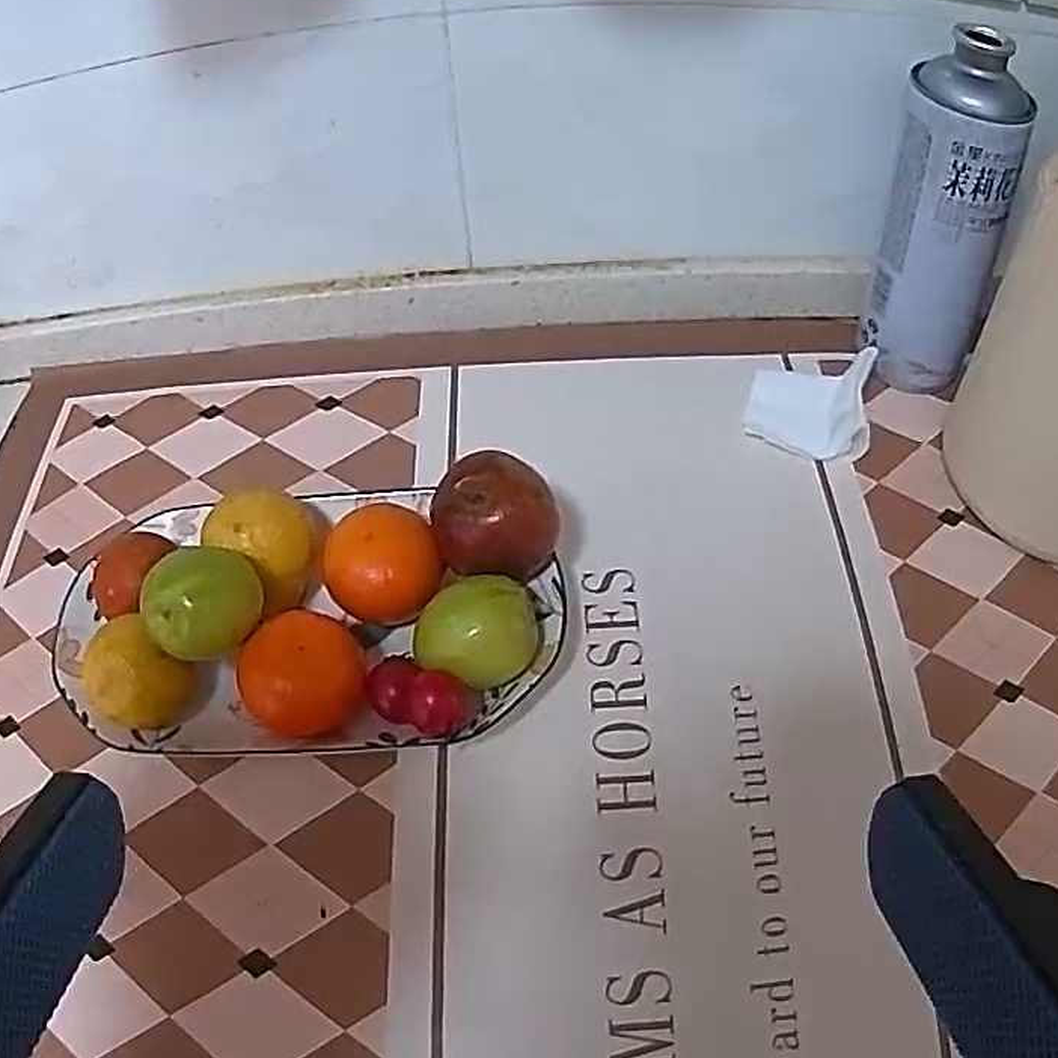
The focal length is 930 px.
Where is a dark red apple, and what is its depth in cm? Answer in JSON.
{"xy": [495, 511], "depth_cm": 45.4}
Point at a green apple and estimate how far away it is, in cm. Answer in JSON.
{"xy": [478, 635], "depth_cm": 43.7}
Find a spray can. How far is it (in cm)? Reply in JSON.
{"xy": [963, 118], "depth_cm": 44.2}
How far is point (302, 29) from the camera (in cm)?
48.7
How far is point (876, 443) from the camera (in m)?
0.568
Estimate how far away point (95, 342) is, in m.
0.653
